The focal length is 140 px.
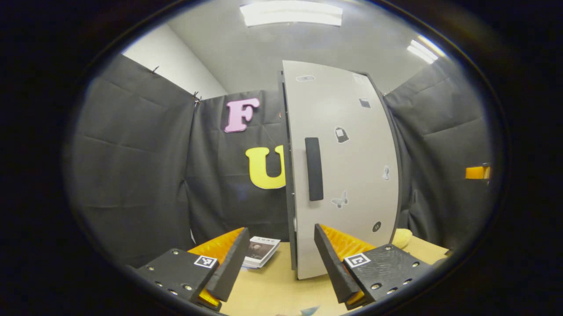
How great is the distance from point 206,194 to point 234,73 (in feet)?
7.797

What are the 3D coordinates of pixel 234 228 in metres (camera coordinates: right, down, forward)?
(-0.346, 0.598, 0.894)

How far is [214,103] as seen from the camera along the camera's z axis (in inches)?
44.04

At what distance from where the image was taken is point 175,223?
67.4 cm

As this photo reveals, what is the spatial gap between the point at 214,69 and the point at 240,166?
222.8 cm

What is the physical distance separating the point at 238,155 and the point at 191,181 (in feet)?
1.456

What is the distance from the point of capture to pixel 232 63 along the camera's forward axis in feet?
5.771

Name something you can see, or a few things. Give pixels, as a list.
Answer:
- table (272, 289)
- dark vertical handle (313, 168)
- cabinet (342, 175)

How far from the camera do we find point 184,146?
0.949 meters

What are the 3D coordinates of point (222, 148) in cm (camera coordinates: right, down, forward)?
(-44.3, -9.4, 101.5)

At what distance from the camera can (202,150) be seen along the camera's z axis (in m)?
0.986

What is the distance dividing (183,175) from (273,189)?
71.5 centimetres

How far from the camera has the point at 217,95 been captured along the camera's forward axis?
2.144 metres

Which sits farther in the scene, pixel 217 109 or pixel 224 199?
pixel 217 109

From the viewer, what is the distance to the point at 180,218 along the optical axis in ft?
2.430

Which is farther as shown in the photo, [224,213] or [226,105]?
[226,105]

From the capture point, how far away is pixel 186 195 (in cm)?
87.1

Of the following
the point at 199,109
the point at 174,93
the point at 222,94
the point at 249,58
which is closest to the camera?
the point at 174,93
